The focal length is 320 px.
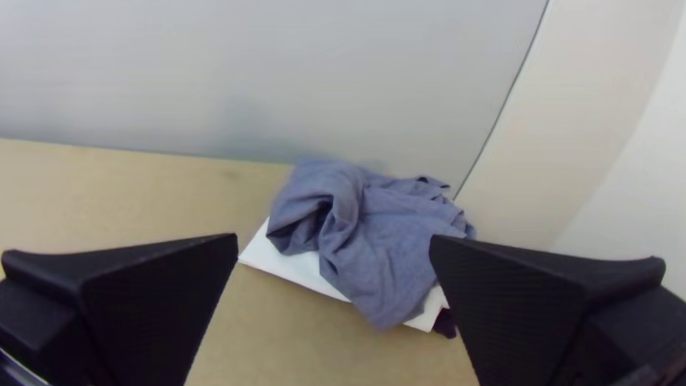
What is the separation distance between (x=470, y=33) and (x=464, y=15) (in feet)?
0.140

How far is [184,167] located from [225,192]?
93mm

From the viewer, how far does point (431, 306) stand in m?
0.345

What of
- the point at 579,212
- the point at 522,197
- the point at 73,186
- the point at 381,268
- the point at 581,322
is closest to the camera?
the point at 581,322

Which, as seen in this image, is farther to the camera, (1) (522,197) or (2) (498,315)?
(1) (522,197)

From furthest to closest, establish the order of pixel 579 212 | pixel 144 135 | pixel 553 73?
pixel 579 212
pixel 553 73
pixel 144 135

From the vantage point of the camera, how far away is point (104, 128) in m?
0.465

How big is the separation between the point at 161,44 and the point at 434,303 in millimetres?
546

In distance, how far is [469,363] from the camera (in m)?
0.348

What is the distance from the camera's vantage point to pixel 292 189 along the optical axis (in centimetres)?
36.2

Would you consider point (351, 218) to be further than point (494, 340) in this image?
Yes

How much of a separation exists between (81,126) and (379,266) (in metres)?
0.589

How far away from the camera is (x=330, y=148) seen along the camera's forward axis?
0.637 metres

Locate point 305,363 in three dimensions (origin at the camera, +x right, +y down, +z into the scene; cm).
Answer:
(-4.0, 19.1, 31.2)

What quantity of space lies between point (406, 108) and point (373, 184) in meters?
0.257

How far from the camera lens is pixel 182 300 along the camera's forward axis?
71 mm

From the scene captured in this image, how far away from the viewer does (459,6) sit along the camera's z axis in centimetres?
48.1

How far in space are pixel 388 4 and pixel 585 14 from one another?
0.551 meters

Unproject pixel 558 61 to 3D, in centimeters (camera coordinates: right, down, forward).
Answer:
(54.5, -31.3, 60.4)

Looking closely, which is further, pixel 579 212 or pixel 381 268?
pixel 579 212

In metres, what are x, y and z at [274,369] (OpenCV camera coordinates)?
(-0.072, 0.192, 0.298)

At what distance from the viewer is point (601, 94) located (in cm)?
73.1

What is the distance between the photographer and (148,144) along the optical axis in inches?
20.33
